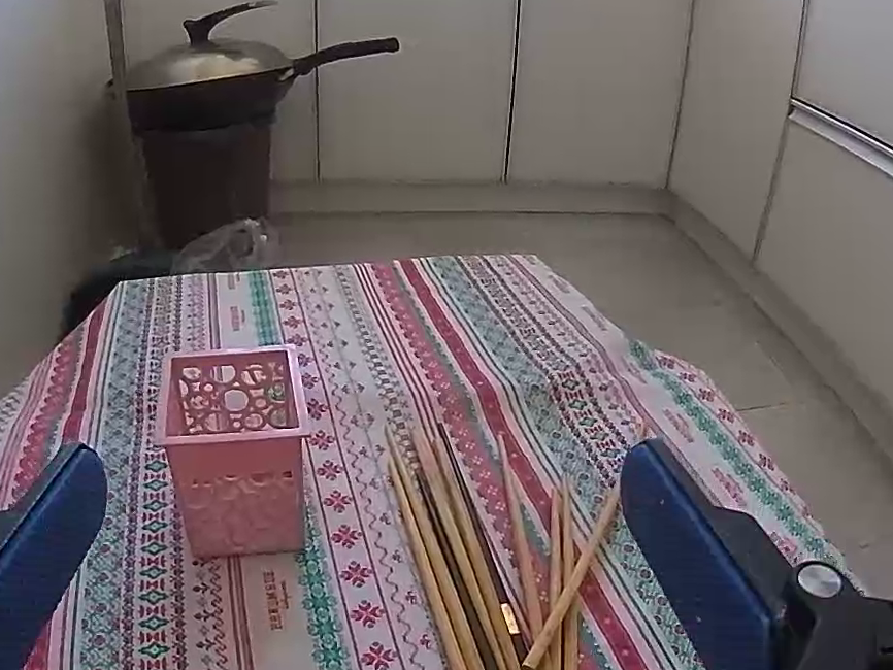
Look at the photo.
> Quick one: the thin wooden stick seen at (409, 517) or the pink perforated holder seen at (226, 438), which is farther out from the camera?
thin wooden stick
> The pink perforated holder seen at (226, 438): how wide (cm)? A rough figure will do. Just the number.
7
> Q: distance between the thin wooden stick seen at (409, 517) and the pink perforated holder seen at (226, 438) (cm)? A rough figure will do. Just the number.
14
